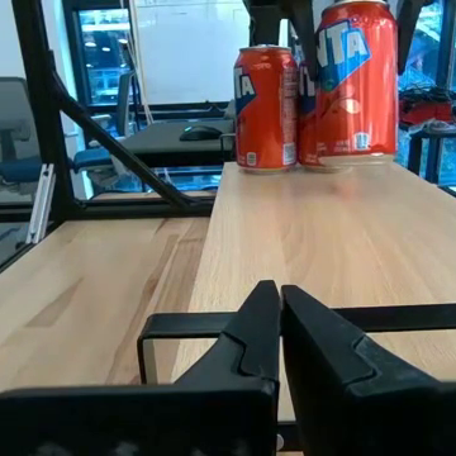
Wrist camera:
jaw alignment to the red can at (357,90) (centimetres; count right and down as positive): [7.3, -4.5]
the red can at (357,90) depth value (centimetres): 31.3
